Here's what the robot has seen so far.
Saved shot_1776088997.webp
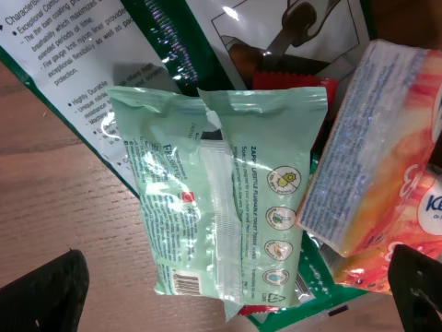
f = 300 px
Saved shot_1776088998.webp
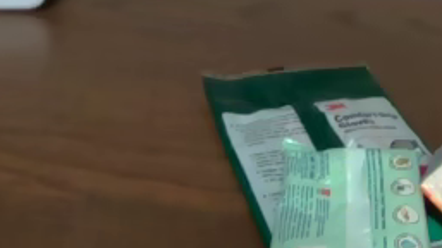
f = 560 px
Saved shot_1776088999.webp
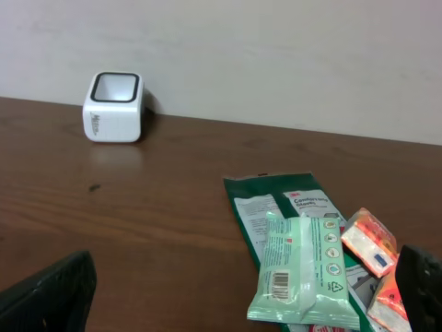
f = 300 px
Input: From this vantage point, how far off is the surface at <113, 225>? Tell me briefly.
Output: Approximately 345 mm.
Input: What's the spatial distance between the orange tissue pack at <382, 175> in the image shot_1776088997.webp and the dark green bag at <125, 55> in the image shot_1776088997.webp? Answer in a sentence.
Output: My estimate is 105 mm.
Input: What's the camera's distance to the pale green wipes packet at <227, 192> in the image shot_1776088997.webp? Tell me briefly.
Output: 121 mm, roughly.
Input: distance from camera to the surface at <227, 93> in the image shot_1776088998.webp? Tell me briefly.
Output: 406 mm.
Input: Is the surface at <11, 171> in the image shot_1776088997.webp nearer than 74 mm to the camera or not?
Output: no
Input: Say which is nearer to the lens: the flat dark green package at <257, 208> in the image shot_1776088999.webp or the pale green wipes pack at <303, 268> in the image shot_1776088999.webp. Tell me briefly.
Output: The pale green wipes pack.
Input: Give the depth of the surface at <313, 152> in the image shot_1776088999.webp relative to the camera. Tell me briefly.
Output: Close to 524 mm.
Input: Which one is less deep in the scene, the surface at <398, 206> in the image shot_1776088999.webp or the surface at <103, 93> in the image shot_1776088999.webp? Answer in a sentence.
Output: Pretty sure it's the surface at <398, 206> in the image shot_1776088999.webp.
